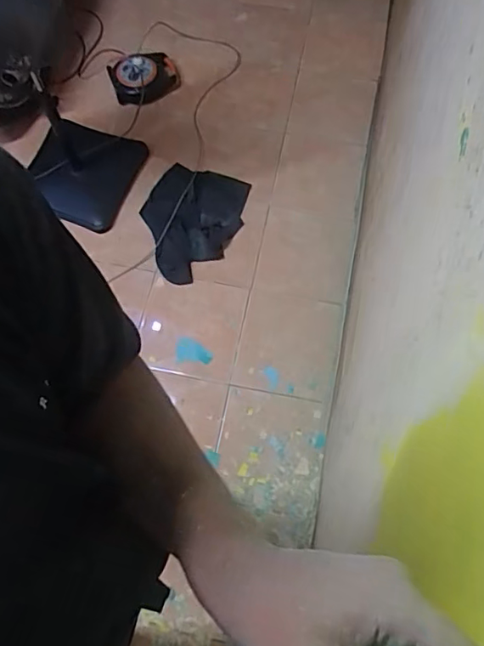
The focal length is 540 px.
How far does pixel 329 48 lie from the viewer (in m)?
1.858

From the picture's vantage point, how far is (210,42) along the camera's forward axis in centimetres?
187.9

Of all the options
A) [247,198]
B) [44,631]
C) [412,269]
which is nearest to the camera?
[44,631]

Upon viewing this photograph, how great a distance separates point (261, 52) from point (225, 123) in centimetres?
36.4

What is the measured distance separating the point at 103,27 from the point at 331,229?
108.4cm

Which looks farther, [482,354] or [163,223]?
[163,223]

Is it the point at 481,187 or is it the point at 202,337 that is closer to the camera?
the point at 481,187

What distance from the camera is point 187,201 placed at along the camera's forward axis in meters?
1.697

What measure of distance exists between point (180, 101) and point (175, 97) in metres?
0.023

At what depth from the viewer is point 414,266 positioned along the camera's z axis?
1178 millimetres

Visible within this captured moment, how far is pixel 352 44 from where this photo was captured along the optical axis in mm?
1847

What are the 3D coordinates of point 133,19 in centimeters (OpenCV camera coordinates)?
(-38.5, -107.4, 183.8)

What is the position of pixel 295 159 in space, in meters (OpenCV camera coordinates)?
(0.175, -0.540, 1.742)

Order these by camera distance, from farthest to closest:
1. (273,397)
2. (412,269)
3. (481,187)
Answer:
(273,397) → (412,269) → (481,187)

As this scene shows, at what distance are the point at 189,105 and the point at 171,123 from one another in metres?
0.096

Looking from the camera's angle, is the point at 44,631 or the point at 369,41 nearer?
the point at 44,631

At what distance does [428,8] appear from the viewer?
114.9 cm

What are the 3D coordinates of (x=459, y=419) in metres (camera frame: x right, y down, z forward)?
(0.212, 0.093, 0.534)

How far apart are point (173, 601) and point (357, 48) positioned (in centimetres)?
180.5

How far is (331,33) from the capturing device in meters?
1.867

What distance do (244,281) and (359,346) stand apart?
17.32 inches

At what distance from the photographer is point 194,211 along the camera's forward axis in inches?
66.35

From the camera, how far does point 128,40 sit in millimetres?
1835
